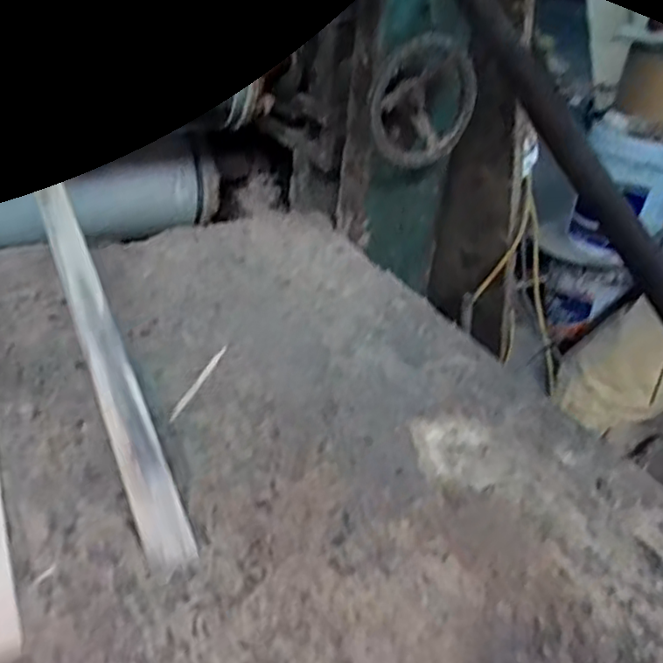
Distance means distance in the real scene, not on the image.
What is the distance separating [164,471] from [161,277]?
36.2cm

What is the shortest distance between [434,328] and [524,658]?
42.6 centimetres

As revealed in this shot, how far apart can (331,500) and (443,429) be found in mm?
153

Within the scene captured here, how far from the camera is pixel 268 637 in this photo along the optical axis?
0.472m

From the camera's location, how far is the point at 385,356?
2.516 ft

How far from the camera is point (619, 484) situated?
626 millimetres

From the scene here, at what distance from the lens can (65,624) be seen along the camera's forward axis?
0.470 metres

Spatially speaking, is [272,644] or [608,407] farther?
[608,407]

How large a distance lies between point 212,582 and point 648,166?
5.203 ft

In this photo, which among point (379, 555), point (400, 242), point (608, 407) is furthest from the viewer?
point (608, 407)

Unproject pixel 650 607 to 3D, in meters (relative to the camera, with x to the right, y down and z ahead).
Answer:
(0.246, 0.213, 0.516)

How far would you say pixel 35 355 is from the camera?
72.5 cm

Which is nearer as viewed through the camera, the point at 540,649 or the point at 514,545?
the point at 540,649

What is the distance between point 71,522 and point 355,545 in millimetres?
232

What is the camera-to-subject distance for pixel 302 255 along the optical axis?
3.110 feet

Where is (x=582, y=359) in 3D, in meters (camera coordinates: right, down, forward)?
(0.828, 0.091, 2.212)

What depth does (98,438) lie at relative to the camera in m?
0.624

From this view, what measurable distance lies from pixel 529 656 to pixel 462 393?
0.297 metres

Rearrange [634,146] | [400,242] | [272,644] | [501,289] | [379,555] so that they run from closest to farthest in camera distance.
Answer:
[272,644] < [379,555] < [400,242] < [501,289] < [634,146]

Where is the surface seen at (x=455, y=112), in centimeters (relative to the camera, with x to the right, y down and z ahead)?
(16.5, -29.2, 89.1)

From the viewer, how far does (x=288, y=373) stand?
28.63 inches

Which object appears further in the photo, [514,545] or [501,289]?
[501,289]

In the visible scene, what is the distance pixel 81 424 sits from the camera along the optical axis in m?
0.639
